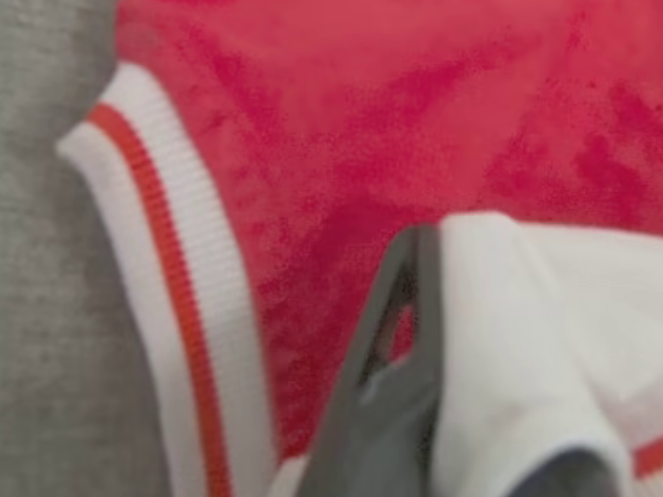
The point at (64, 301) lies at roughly 12 cm from the camera.
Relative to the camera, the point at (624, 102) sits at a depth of 18 cm.
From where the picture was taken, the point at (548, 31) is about 17 cm away.
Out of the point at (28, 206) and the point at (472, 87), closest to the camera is the point at (28, 206).
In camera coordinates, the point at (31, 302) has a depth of 12 cm.
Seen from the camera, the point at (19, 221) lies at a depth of 12 cm.
